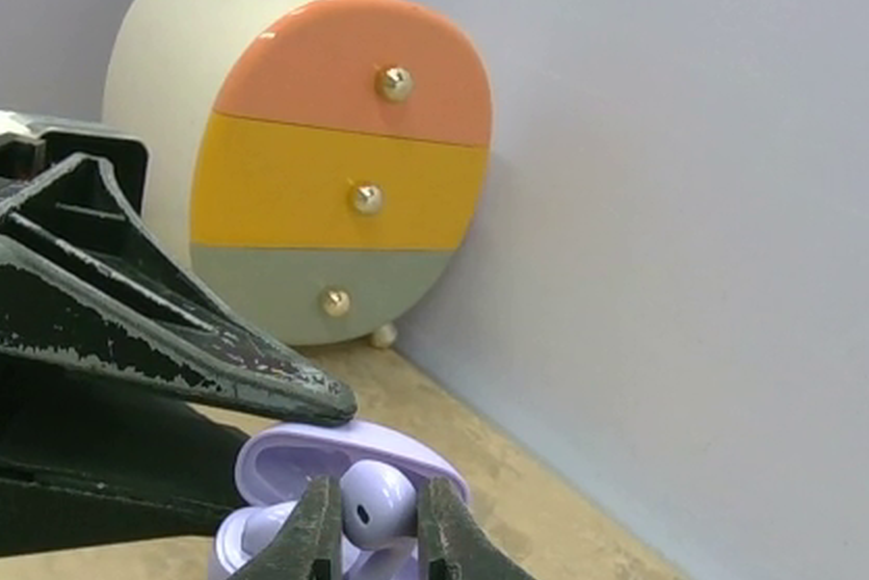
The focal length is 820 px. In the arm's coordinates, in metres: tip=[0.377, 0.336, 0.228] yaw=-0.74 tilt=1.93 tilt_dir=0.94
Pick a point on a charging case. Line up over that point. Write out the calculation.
Charging case: at (283, 458)
Going straight down, the gripper lands at: (381, 494)
Error right in the picture: about -0.018 m
Error up in the picture: about 0.014 m
Picture right, in the arm's axes = (cos(yaw), sin(yaw)) = (cos(-0.74), sin(-0.74)) = (0.738, -0.674)
Picture up, in the arm's axes = (-sin(yaw), cos(yaw)) = (0.674, 0.738)
Move = error right * picture right + error up * picture up = -0.018 * (0.738, -0.674) + 0.014 * (0.674, 0.738) = (-0.004, 0.022) m
Goal = tip + move = (0.377, 0.336) + (-0.004, 0.022) = (0.373, 0.358) m
Length of the move = sqrt((-0.004)^2 + 0.022^2) = 0.022 m
Lined up already (within 0.02 m)? 0.022 >= 0.02, so no
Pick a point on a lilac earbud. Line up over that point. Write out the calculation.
Lilac earbud: at (377, 489)
Going straight down, the gripper lands at: (381, 494)
Error right in the picture: about -0.002 m
Error up in the picture: about -0.004 m
Picture right, in the arm's axes = (cos(yaw), sin(yaw)) = (cos(-0.74), sin(-0.74)) = (0.738, -0.674)
Picture up, in the arm's axes = (-sin(yaw), cos(yaw)) = (0.674, 0.738)
Move = error right * picture right + error up * picture up = -0.002 * (0.738, -0.674) + (-0.004) * (0.674, 0.738) = (-0.004, -0.002) m
Goal = tip + move = (0.377, 0.336) + (-0.004, -0.002) = (0.373, 0.334) m
Length of the move = sqrt((-0.004)^2 + (-0.002)^2) = 0.004 m
Lined up already (within 0.02 m)? 0.004 < 0.02, so yes
